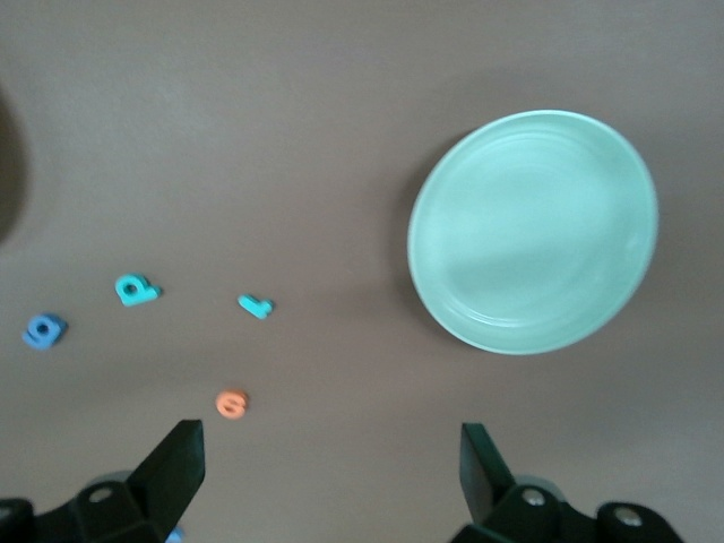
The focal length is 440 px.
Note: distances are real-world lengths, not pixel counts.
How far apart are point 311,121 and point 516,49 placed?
0.536 ft

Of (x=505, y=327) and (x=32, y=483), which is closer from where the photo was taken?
(x=505, y=327)

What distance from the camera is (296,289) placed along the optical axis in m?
0.378

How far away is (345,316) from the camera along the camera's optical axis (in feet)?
1.270

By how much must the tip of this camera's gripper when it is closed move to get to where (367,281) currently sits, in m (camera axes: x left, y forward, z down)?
(-0.013, 0.214, -0.053)

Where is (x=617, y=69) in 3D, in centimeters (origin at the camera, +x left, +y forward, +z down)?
(-19.3, 33.2, -15.6)

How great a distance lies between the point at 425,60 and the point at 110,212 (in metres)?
0.277

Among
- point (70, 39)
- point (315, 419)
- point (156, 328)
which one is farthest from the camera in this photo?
point (315, 419)

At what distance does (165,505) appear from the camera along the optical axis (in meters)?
0.121

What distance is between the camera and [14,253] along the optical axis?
0.362 meters

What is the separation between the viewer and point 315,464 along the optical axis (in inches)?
17.08

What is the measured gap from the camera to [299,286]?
378mm

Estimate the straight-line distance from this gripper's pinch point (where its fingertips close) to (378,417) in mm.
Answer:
268

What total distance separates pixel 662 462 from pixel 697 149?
0.306m

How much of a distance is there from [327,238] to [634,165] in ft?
0.807

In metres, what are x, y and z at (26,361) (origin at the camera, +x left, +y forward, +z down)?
(0.305, 0.391, 0.080)

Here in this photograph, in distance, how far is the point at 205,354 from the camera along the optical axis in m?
0.395

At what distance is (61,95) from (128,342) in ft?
0.676

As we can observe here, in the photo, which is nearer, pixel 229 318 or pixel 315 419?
pixel 229 318

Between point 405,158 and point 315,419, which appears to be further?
point 315,419

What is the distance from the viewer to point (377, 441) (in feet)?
1.401

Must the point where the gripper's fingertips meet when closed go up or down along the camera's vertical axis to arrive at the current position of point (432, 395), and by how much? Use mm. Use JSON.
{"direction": "down", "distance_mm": 56}

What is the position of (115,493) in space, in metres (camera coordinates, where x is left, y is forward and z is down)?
(0.062, 0.107, 0.055)

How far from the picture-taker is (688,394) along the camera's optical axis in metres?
0.417

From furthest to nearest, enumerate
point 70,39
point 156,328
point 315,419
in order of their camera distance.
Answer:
point 315,419 > point 156,328 > point 70,39

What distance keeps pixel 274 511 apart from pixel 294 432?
3.96 inches

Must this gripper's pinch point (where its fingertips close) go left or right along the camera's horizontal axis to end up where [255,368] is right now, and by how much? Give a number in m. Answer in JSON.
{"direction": "left", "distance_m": 0.090}
